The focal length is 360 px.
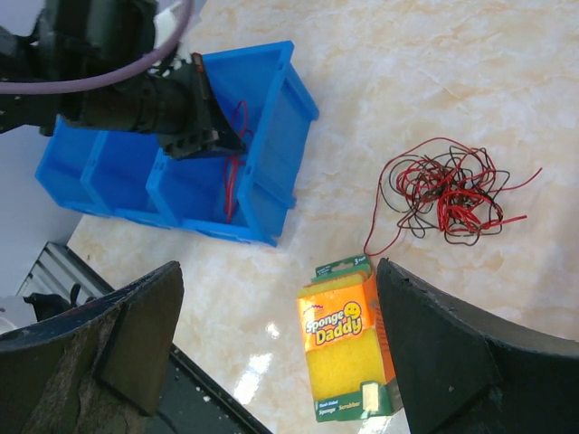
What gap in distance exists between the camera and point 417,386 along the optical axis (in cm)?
10.4

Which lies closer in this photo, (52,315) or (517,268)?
(517,268)

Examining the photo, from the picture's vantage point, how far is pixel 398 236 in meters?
0.405

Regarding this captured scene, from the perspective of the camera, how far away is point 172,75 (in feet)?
1.197

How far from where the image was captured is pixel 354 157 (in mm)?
463

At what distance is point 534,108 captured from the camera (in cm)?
38.1

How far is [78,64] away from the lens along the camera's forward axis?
0.879 feet

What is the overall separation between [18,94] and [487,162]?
42.5 cm

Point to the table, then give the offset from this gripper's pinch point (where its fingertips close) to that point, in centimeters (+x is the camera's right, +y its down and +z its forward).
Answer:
(277, 267), offset (-1.2, 4.1, 31.4)

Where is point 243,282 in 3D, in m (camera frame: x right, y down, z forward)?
(-0.062, 0.085, 0.480)

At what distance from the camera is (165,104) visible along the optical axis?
13.22 inches

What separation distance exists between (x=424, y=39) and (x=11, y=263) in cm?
82.0

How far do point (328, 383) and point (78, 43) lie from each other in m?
0.347

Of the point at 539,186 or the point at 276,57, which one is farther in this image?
the point at 276,57

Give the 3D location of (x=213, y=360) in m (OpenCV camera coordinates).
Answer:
(-0.100, 0.185, 0.464)

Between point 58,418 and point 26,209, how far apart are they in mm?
755

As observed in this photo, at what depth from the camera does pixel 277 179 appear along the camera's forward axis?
44.6cm
